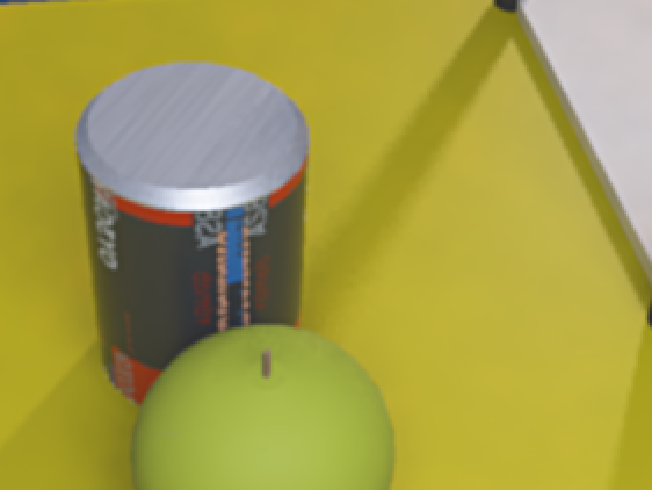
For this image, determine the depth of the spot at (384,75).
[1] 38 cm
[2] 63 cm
[2] 63 cm
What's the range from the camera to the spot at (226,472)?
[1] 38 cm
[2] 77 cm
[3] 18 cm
[1] 38 cm
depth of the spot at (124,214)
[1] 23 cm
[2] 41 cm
[2] 41 cm
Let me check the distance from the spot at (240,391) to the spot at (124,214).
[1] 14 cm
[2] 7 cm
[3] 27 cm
[2] 7 cm
